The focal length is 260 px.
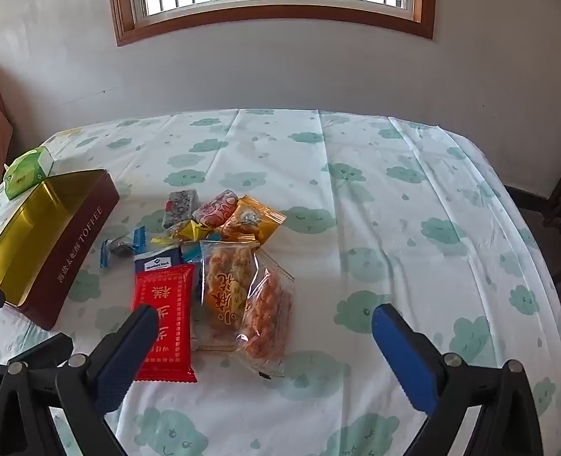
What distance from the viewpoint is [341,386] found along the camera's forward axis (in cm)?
17.6

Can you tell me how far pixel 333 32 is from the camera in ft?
2.847

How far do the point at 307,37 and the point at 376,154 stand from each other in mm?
848

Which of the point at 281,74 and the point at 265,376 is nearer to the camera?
the point at 265,376

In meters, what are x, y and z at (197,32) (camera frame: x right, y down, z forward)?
(-0.364, -0.903, 0.900)

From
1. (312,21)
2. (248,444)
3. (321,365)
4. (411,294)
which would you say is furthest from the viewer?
(312,21)

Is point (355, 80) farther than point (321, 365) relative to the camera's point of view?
Yes

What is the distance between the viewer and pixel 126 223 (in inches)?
11.87

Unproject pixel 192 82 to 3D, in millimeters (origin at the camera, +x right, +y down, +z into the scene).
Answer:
(-424, -722, 1079)

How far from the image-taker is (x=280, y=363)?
179mm

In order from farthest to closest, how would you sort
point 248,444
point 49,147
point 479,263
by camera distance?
point 49,147
point 479,263
point 248,444

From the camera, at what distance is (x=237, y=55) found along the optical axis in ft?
3.219

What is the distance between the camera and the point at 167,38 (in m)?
0.913

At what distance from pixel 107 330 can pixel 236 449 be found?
164 mm

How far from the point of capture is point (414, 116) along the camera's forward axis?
42.44 inches

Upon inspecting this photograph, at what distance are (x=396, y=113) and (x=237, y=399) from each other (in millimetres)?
1299

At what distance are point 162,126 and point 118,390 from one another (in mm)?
576

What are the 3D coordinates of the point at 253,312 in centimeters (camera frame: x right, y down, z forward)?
(-2.0, 6.4, 18.9)

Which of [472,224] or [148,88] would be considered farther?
[148,88]

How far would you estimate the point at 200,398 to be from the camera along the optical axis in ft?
0.546

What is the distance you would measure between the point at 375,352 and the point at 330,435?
0.081m

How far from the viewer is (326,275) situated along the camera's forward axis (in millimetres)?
251

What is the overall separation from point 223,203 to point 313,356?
0.181 m
